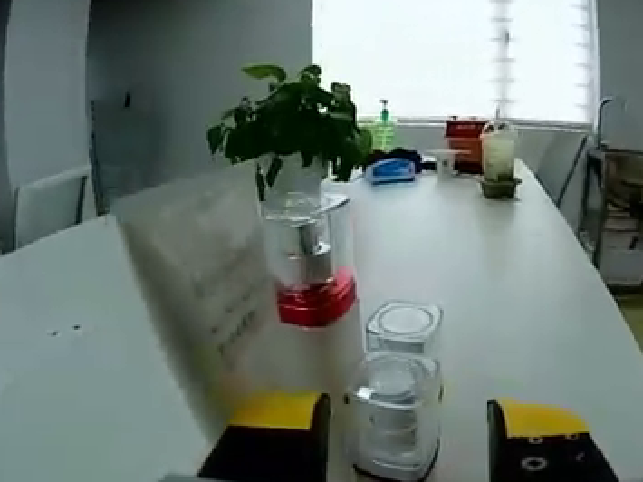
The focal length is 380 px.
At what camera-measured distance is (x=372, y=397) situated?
4.38 inches

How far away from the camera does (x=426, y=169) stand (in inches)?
52.10

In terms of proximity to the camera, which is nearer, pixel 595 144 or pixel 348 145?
pixel 348 145

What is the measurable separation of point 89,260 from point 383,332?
2.277 feet

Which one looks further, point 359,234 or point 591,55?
point 591,55

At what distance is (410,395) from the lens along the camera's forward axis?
11.0cm

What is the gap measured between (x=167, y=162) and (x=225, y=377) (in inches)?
127.71

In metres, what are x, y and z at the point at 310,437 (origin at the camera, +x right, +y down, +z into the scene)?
(-0.005, 0.048, 0.086)

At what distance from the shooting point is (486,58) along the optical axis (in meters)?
1.943

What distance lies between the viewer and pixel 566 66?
5.745ft

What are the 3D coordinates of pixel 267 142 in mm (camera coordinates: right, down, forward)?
(-126, -216, 831)

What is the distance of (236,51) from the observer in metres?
2.494

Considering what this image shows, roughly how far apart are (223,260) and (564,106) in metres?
2.392

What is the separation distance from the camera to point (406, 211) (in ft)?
2.630

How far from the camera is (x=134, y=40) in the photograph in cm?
283.2

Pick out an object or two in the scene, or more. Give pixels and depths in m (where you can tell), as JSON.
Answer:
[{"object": "red-collared pump bottle", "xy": [307, 270], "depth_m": 0.159}, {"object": "white table", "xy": [2, 394]}, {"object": "potted plant", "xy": [292, 125], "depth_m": 0.798}, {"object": "white tube", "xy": [207, 289], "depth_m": 0.099}, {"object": "small clear-capped bottle", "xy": [397, 433]}]

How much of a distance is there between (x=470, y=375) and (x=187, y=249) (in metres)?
0.263

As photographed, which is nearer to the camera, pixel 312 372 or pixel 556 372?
pixel 312 372
